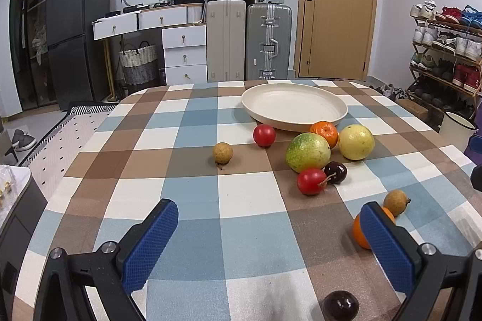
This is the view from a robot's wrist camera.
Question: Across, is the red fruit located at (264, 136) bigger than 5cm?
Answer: no

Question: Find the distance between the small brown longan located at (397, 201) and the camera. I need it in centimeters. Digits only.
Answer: 18.8

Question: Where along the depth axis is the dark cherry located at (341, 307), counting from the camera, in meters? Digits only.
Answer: 0.105

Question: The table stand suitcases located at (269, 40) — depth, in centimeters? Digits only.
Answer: 153.9

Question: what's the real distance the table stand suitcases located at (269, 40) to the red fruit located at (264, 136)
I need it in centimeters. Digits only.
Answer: 144.9

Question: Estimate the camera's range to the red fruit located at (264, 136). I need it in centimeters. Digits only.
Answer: 29.1

